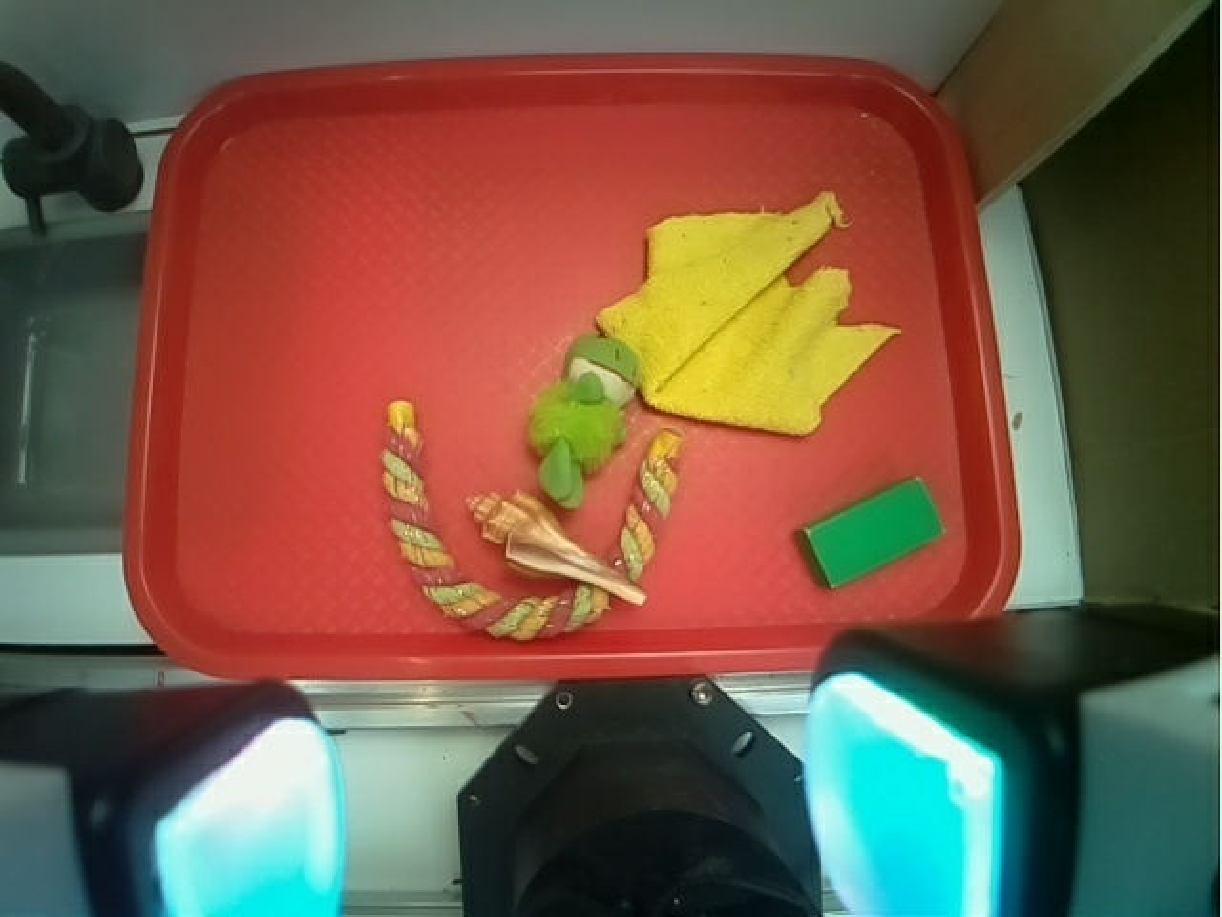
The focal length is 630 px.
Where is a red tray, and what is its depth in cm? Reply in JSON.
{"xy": [289, 191], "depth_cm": 30.1}
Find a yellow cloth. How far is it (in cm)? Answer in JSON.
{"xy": [745, 325], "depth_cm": 29.8}
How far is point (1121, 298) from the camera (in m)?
0.278
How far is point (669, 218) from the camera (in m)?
0.303
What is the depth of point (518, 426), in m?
0.292
